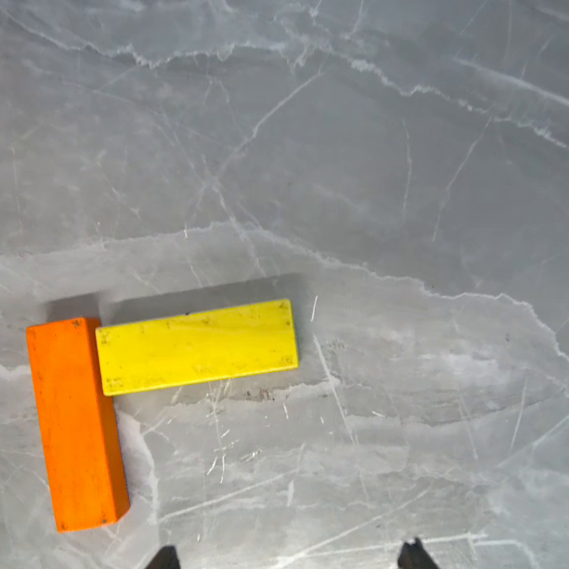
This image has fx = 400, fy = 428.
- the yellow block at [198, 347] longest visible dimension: 90 millimeters
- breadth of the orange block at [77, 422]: 33 millimeters
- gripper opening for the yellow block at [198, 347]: 29 millimeters
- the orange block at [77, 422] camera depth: 181 millimeters
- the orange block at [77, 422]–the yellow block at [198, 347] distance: 64 millimeters
